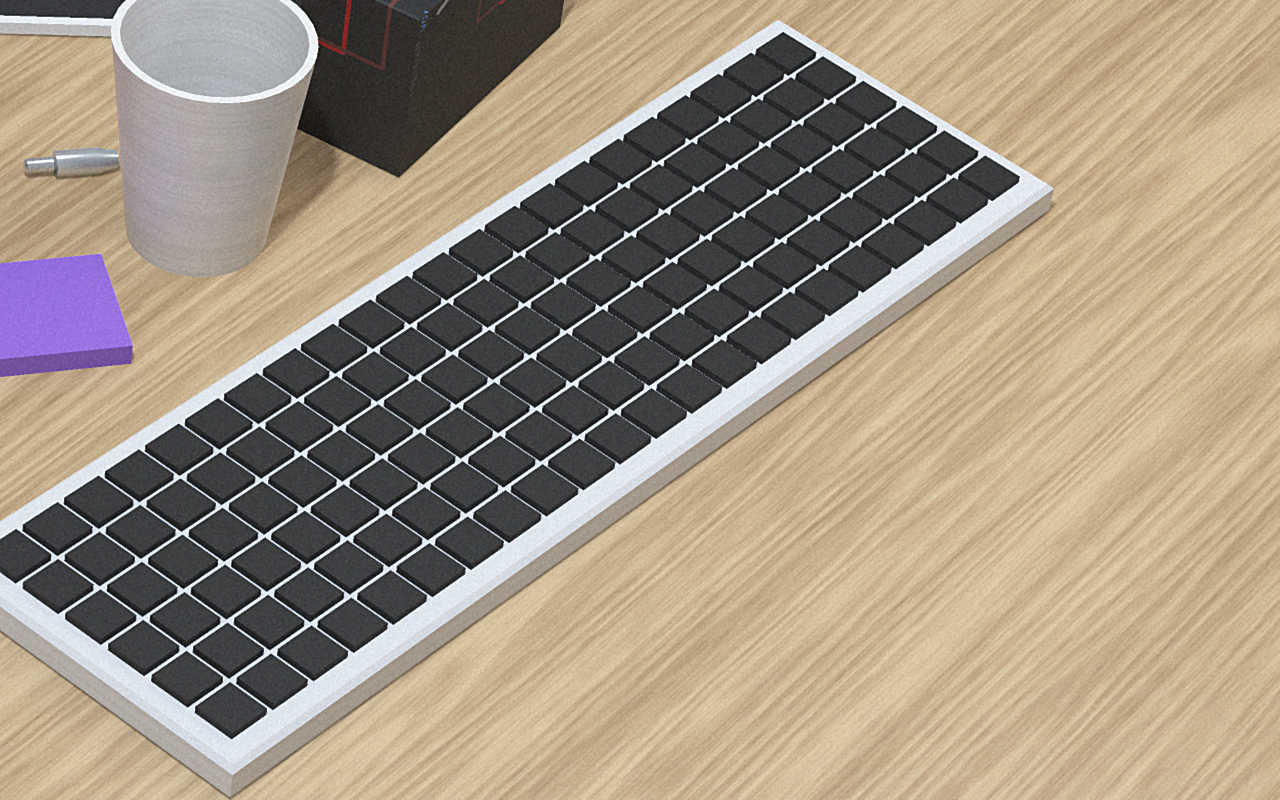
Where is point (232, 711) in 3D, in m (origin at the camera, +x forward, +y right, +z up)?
(1.697, -0.128, -0.098)

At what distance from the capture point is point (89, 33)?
6.452ft

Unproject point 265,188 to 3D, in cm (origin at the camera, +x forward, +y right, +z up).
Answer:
(185.8, -12.9, 7.3)

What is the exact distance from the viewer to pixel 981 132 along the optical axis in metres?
1.995

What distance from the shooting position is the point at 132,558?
68.62 inches

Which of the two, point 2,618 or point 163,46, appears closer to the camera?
point 2,618

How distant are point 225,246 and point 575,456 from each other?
0.154 m

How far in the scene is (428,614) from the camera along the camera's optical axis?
1.746 m

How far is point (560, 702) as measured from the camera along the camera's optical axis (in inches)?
68.63

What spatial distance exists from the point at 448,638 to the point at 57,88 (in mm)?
306

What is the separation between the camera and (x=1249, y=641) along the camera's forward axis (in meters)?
1.807

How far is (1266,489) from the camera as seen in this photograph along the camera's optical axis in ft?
6.122

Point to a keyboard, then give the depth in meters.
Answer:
(495, 402), 1.822 meters

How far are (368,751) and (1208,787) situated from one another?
0.897ft

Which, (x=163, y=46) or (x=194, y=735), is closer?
(x=194, y=735)

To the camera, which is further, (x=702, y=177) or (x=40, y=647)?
(x=702, y=177)

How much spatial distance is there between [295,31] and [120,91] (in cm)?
6.5

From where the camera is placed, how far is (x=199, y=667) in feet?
5.610

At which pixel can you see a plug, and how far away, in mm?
(74, 162), 1902 mm
